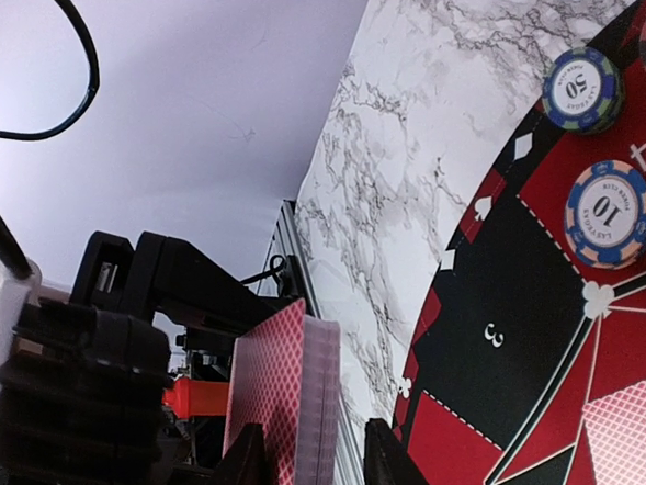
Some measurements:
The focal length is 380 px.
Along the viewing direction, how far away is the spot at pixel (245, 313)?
around 13.4cm

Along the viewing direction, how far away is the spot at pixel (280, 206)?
around 64.4cm

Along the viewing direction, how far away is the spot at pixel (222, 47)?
around 44.1cm

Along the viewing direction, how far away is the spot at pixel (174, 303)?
around 12.3cm

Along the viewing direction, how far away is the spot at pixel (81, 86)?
around 42.1cm

